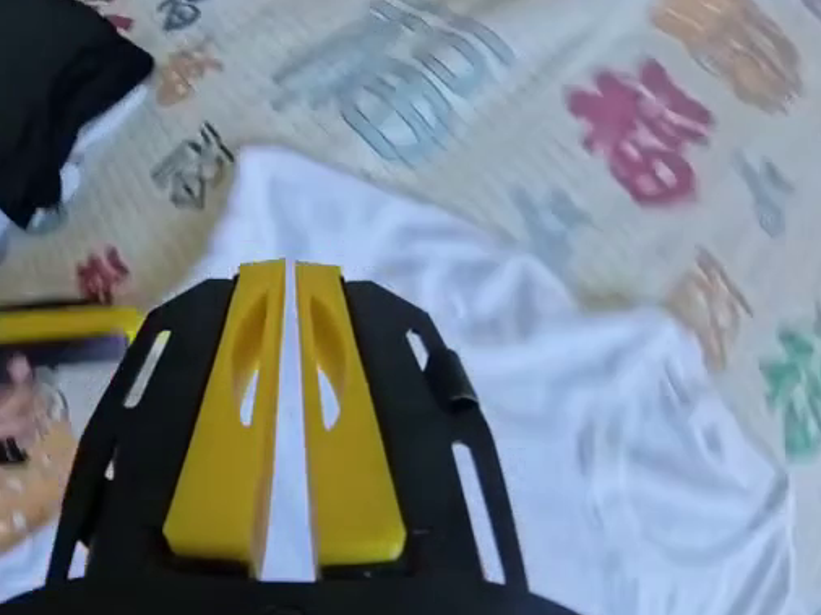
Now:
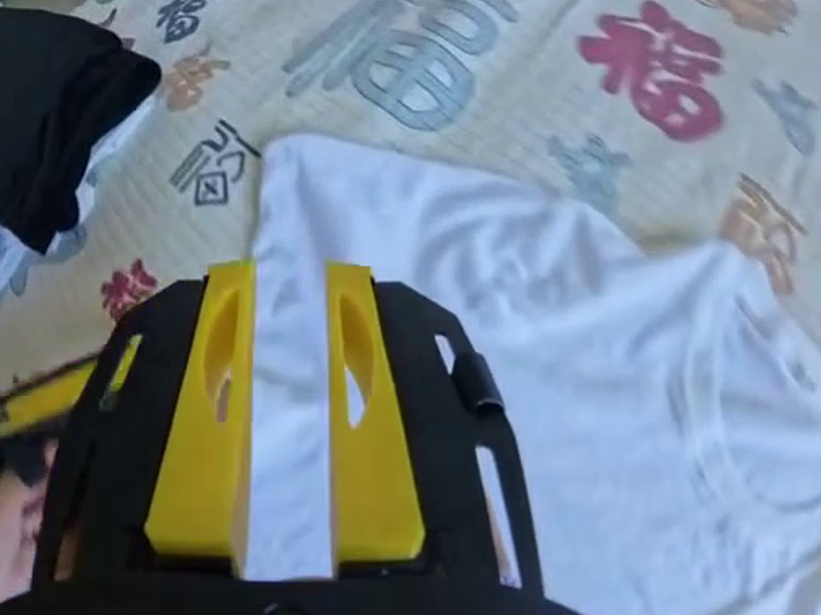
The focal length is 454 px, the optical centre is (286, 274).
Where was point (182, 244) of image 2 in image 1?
[155, 240]
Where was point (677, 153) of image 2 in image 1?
[640, 219]
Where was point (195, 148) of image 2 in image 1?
[178, 147]
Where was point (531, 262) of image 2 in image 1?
[471, 304]
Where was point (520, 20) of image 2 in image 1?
[514, 64]
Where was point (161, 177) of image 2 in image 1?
[143, 171]
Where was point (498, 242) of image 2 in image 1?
[444, 282]
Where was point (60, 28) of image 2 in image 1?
[60, 9]
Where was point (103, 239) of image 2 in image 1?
[81, 221]
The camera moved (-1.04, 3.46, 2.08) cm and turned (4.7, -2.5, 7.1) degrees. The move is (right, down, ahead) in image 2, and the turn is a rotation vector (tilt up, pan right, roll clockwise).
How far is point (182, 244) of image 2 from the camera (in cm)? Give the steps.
Same point in image 1: (155, 240)
Lens distortion: small
With the camera's turn undone = (155, 240) rotated by (-4.7, 2.5, -7.1) degrees = (175, 292)
Shift in y = 292 - 244 = 48 px
Pixels from centre = 292 - 274 = 18 px
Depth = (focal length * move down - pixels from centre * move ahead) / shift = (454 * 3.46 - 18 * 2.08) / 48 = (1570.84 - 37.44) / 48 = 1533.4 / 48 = 31.9 cm
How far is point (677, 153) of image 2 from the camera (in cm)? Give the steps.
Same point in image 1: (640, 219)
Lens distortion: too large to triangulate
Depth by eye ~ 23.6 cm
